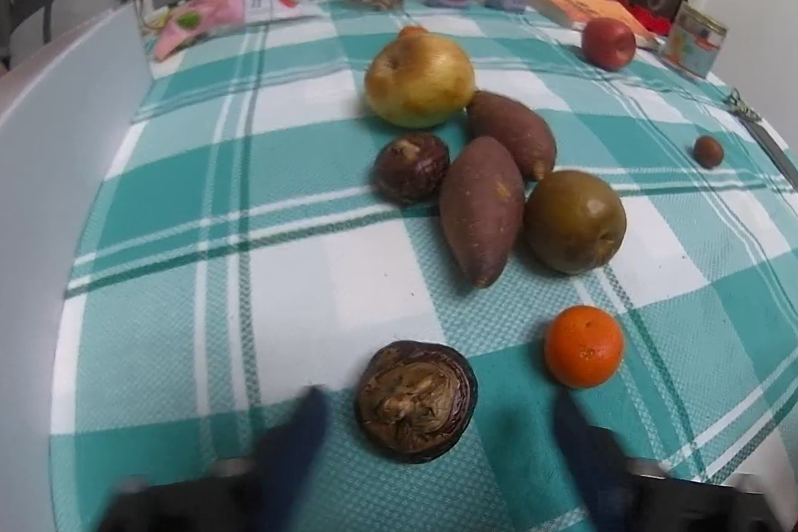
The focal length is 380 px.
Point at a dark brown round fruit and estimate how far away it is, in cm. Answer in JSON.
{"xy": [416, 392], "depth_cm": 11.2}
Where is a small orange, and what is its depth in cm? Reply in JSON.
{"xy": [582, 342], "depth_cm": 13.2}
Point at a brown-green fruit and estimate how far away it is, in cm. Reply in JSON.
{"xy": [575, 221], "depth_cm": 14.8}
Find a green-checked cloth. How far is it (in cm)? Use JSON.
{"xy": [244, 268], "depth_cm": 15.8}
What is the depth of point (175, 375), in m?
0.127
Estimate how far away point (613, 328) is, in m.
0.135
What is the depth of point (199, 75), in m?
0.263
